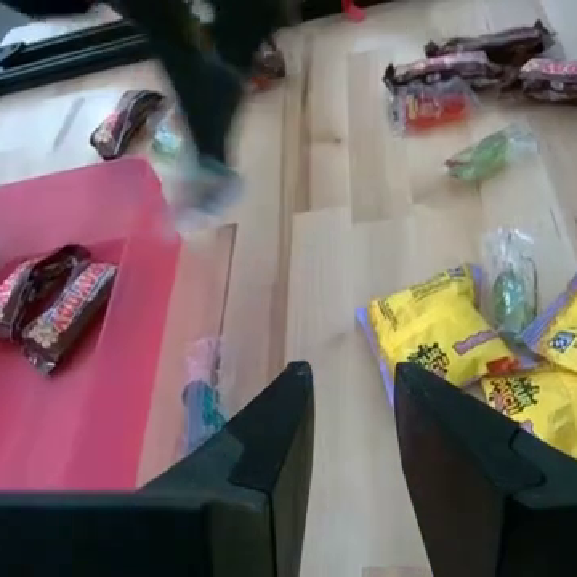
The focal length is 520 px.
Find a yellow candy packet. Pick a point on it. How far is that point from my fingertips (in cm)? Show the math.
Where the fingertips would meet: at (355, 384), depth ≈ 11.0 cm
Yellow candy packet: at (425, 326), depth ≈ 28.4 cm
Forward = object depth - fingertip depth = 28.4 - 11.0 = 17.4 cm
Right of the fingertips ≈ 5.5 cm
Down from the fingertips ≈ -0.1 cm
Total distance = √(forward² + right² + down²) = √(17.4² + 5.5² + (-0.1)²) = 18.2 cm
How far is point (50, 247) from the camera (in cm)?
43.0
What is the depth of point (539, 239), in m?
0.319
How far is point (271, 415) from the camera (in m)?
0.078
